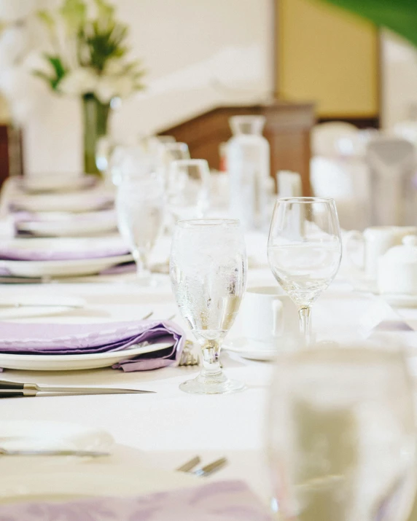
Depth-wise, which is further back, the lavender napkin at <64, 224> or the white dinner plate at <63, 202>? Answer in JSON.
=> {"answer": "white dinner plate"}
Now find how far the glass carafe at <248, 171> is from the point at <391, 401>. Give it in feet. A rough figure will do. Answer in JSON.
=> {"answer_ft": 4}
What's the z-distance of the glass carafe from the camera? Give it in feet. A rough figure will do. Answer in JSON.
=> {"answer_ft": 8}
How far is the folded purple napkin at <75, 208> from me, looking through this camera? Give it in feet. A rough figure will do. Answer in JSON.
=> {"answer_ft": 9}
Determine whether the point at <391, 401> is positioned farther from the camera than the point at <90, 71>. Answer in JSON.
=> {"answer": false}
